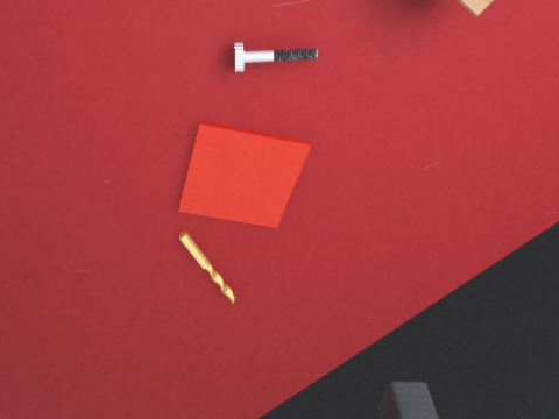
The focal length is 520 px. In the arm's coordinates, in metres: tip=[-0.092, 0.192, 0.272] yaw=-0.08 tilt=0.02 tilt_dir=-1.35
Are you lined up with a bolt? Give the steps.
Bolt: pixel (269, 55)
Spot straight below the gripper: (184, 52)
Error right in the picture ≈ 0.044 m
Error up in the picture ≈ 0.004 m
Picture right, in the arm's axes = (cos(yaw), sin(yaw)) = (cos(-0.08), sin(-0.08)) = (0.997, -0.080)
Picture up, in the arm's axes = (-sin(yaw), cos(yaw)) = (0.080, 0.997)
Move = error right * picture right + error up * picture up = 0.044 * (0.997, -0.080) + 0.004 * (0.080, 0.997) = (0.044, 0.000) m
New position = tip + move = (-0.092, 0.192) + (0.044, 0.000) = (-0.048, 0.192) m
Length of the move = sqrt(0.044^2 + 0.000^2) = 0.044 m
Lined up (within 0.02 m)? 0.044 >= 0.02, so no
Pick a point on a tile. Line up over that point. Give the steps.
Tile: pixel (241, 175)
Spot straight below the gripper: (184, 52)
Error right in the picture ≈ 0.035 m
Error up in the picture ≈ -0.076 m
Picture right, in the arm's axes = (cos(yaw), sin(yaw)) = (cos(-0.08), sin(-0.08)) = (0.997, -0.080)
Picture up, in the arm's axes = (-sin(yaw), cos(yaw)) = (0.080, 0.997)
Move = error right * picture right + error up * picture up = 0.035 * (0.997, -0.080) + (-0.076) * (0.080, 0.997) = (0.029, -0.079) m
New position = tip + move = (-0.092, 0.192) + (0.029, -0.079) = (-0.063, 0.113) m
Length of the move = sqrt(0.029^2 + (-0.079)^2) = 0.084 m
Lined up already (within 0.02 m)? 0.084 >= 0.02, so no
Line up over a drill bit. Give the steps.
Drill bit: pixel (205, 263)
Spot straight below the gripper: (184, 52)
Error right in the picture ≈ 0.014 m
Error up in the picture ≈ -0.151 m
Picture right, in the arm's axes = (cos(yaw), sin(yaw)) = (cos(-0.08), sin(-0.08)) = (0.997, -0.080)
Picture up, in the arm's axes = (-sin(yaw), cos(yaw)) = (0.080, 0.997)
Move = error right * picture right + error up * picture up = 0.014 * (0.997, -0.080) + (-0.151) * (0.080, 0.997) = (0.002, -0.152) m
New position = tip + move = (-0.092, 0.192) + (0.002, -0.152) = (-0.090, 0.040) m
Length of the move = sqrt(0.002^2 + (-0.152)^2) = 0.152 m
Lined up already (within 0.02 m)? 0.152 >= 0.02, so no
